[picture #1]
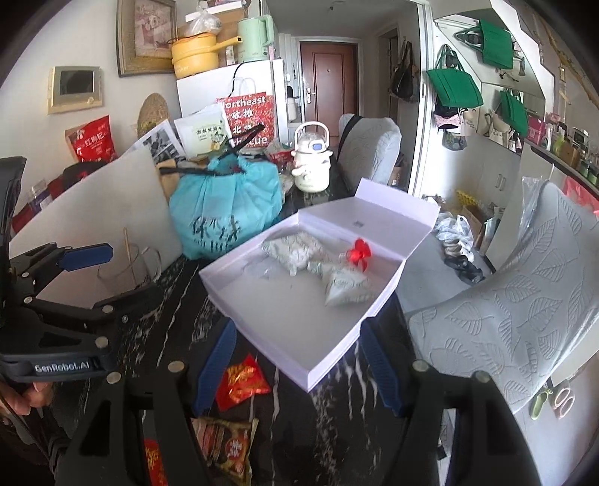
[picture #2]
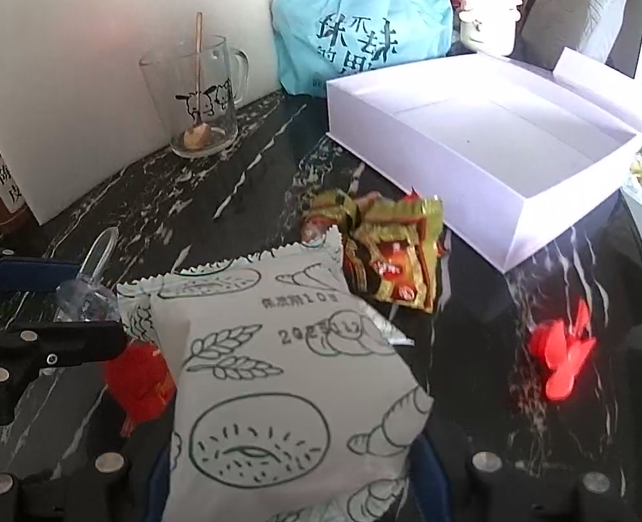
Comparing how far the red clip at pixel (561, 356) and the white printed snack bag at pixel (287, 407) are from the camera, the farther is the red clip.
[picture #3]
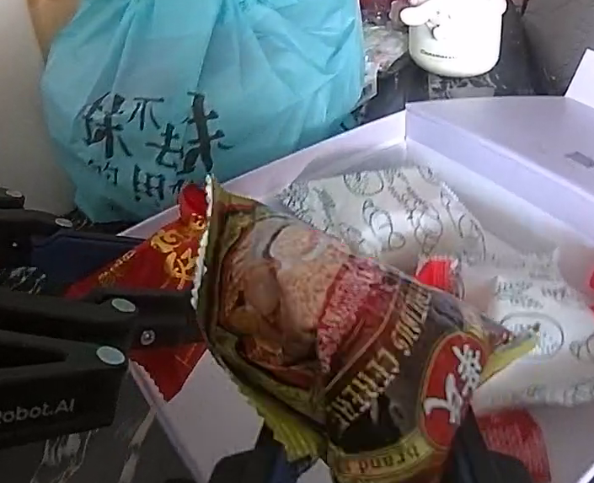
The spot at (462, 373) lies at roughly 0.094 meters from the camera.
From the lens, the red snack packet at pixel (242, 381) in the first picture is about 0.236 meters away.
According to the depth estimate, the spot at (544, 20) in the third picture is 0.627 meters from the camera.
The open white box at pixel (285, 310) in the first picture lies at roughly 0.336 meters from the camera.
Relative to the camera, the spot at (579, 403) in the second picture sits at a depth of 0.179 meters.
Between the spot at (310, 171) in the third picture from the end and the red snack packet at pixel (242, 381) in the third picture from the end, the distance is 0.507 meters.
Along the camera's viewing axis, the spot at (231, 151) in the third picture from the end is 0.364 meters out.
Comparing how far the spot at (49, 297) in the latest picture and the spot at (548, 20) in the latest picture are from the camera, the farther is the spot at (548, 20) in the latest picture.
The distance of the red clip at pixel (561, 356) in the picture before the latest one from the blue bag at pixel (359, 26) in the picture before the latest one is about 0.342 meters.
